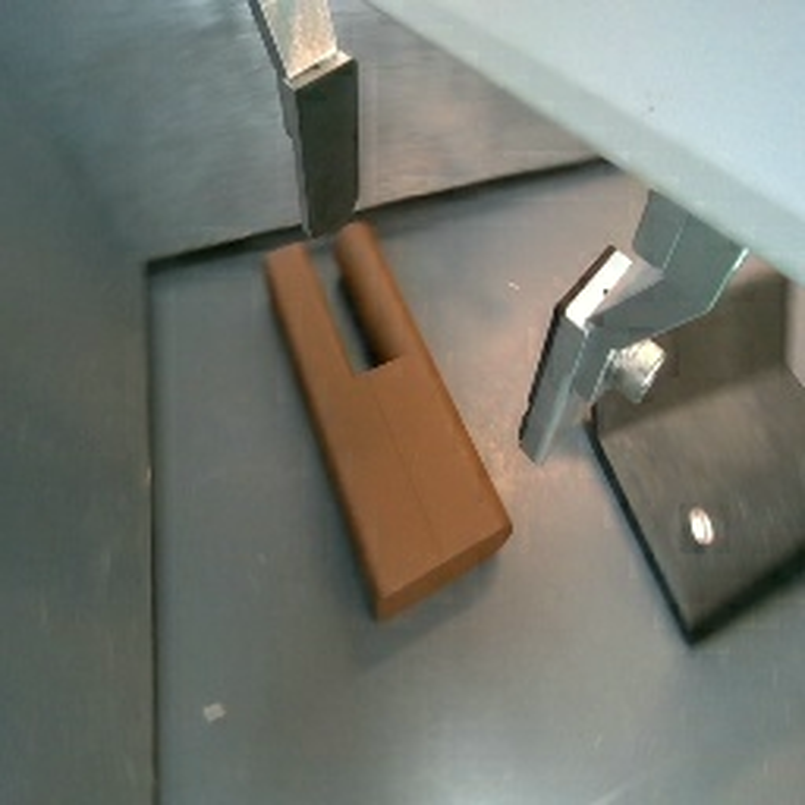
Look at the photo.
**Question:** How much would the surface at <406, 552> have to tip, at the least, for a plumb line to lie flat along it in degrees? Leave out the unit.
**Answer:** 89

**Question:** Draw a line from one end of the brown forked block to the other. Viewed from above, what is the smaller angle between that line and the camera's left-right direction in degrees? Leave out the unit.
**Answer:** 65

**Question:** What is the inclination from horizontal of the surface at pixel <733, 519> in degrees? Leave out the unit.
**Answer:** 2

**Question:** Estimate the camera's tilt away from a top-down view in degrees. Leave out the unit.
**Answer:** 35

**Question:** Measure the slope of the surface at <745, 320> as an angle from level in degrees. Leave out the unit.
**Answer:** 51

